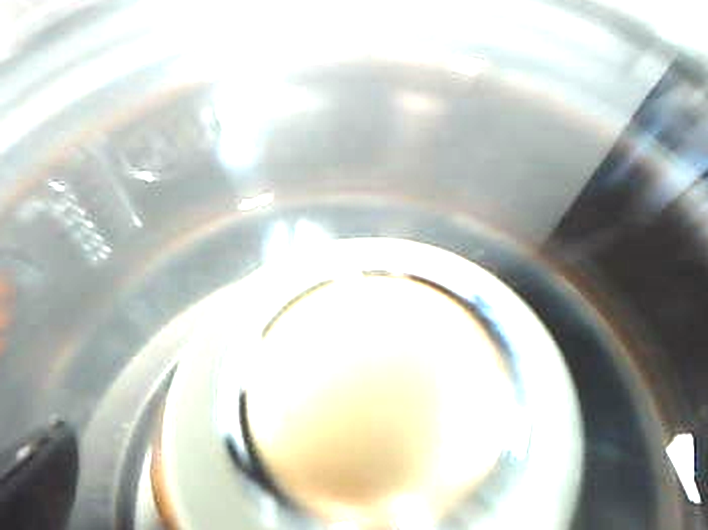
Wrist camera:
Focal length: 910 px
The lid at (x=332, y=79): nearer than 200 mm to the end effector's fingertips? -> Yes
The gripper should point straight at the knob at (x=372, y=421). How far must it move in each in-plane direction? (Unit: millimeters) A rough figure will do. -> Left: 2 mm, then up: 2 mm
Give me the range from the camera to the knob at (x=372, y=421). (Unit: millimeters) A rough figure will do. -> ~135 mm
